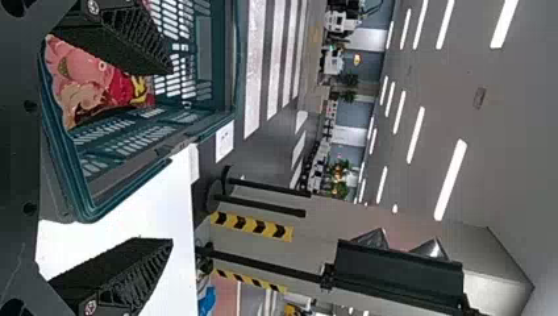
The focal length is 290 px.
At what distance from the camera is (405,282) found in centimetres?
164.3

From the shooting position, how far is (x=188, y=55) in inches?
16.91

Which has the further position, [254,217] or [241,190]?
[241,190]

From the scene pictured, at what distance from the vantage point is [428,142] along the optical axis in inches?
206.09

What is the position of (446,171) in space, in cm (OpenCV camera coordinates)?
(245.6, 22.1, 415.7)

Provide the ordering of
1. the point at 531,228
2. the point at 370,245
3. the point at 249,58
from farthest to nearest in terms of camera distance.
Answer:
the point at 249,58
the point at 531,228
the point at 370,245

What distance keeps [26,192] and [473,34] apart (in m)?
5.194

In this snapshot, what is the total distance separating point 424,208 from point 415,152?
1540 mm

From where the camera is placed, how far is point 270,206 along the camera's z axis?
2.534m

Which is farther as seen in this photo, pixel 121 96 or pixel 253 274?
pixel 253 274

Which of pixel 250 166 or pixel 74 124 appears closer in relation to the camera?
pixel 74 124

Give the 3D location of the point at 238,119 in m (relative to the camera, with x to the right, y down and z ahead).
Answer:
(-0.429, -0.401, 3.048)

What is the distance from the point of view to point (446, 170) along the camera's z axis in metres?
4.169

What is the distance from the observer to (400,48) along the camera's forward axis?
977.4 centimetres

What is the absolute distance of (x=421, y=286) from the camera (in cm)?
162.6

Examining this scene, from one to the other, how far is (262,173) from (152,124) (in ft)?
13.562

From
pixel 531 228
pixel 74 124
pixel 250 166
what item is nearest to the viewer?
pixel 74 124

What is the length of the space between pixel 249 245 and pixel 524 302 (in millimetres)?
2272

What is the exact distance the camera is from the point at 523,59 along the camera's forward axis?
9.137 feet

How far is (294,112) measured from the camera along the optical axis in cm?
628.3

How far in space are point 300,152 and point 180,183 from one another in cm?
803.5

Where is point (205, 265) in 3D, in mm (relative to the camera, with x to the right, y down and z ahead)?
(-686, 1019, 2666)

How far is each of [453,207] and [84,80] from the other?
4.315 meters
